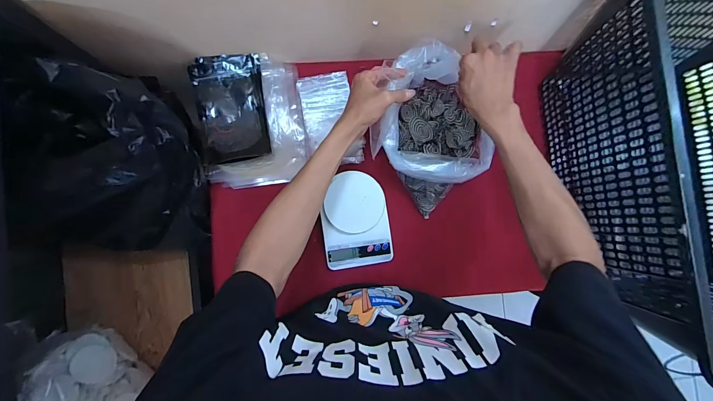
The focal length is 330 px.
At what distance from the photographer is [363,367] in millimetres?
311

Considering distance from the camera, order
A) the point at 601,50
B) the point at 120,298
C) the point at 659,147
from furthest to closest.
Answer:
the point at 120,298
the point at 601,50
the point at 659,147

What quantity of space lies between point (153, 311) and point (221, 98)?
1.894ft

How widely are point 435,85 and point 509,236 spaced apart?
357mm

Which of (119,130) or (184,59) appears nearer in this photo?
(119,130)

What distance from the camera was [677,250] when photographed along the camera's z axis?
389 millimetres

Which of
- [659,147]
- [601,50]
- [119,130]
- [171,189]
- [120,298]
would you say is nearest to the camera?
[659,147]

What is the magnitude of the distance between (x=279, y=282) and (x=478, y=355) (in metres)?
0.26

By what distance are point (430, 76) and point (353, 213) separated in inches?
12.05

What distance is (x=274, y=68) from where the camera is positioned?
25.16 inches

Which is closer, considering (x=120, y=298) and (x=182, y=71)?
(x=182, y=71)

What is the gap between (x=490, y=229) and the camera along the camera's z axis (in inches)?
28.45

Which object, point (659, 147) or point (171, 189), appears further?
point (171, 189)

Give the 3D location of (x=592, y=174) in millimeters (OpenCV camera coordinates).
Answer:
(380, -42, 533)

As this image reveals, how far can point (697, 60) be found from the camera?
2.182 feet

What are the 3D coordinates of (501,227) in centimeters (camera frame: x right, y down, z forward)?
(31.3, 5.9, 71.4)

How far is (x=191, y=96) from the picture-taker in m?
0.65

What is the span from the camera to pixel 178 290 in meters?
0.83

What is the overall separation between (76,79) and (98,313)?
2.152 ft

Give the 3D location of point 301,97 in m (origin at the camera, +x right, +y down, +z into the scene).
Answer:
(-0.111, -0.206, 0.659)

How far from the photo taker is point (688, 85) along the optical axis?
2.294ft

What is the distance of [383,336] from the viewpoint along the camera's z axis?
0.40 meters

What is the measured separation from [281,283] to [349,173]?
0.830 ft
